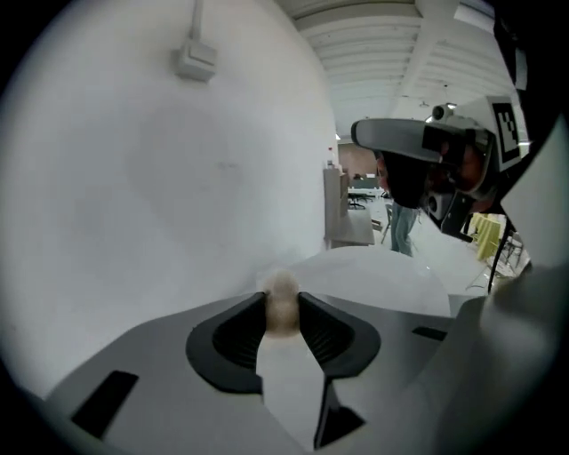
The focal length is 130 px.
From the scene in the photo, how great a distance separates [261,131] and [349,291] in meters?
0.552

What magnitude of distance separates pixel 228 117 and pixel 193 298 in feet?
1.500

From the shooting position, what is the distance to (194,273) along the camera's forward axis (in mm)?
266

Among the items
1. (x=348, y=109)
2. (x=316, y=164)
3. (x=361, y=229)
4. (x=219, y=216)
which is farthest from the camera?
(x=348, y=109)

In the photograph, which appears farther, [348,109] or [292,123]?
[348,109]

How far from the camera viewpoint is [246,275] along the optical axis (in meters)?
0.416

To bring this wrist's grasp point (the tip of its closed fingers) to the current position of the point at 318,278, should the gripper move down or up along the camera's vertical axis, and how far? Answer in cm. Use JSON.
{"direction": "down", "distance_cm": 10.1}

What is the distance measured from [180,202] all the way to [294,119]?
0.651 m

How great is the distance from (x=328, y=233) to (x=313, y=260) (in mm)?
786

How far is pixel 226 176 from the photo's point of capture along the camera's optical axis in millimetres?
310

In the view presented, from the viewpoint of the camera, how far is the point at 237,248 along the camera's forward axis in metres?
0.376

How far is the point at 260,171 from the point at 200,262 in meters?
0.317

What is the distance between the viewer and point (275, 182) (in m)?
0.493

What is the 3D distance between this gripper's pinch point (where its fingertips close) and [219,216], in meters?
0.270

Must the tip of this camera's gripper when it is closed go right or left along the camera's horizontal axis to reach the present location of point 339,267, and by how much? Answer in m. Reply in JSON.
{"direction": "right", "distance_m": 0.175}

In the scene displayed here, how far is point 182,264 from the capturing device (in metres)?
0.242

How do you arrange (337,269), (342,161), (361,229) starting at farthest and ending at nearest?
(342,161), (361,229), (337,269)

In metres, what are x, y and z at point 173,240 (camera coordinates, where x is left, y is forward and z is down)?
(0.214, 0.223, 0.027)

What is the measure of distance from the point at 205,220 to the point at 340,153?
5.463m

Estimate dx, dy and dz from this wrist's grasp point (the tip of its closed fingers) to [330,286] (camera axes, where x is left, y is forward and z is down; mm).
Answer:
(-125, 232, 112)

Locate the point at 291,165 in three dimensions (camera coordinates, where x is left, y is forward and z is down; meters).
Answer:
(-0.040, 0.583, -0.281)

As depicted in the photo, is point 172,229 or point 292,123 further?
point 292,123

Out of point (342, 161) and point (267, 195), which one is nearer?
point (267, 195)

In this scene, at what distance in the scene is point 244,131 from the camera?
33.0 centimetres

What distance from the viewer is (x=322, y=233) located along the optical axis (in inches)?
44.48

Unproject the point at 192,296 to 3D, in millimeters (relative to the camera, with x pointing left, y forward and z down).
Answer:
(212, 262, 165)

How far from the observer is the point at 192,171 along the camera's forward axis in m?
0.235
